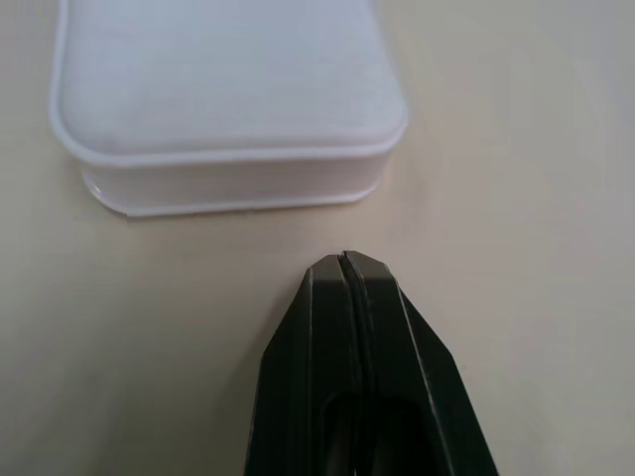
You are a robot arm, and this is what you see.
Input: How far from the camera would you say the point at x=133, y=147 is?
Output: 79 millimeters
Input: camera to the point at x=221, y=89 distance pls
Output: 86 millimeters
Input: Find the depth of the point at x=136, y=160.
Output: 79 millimeters
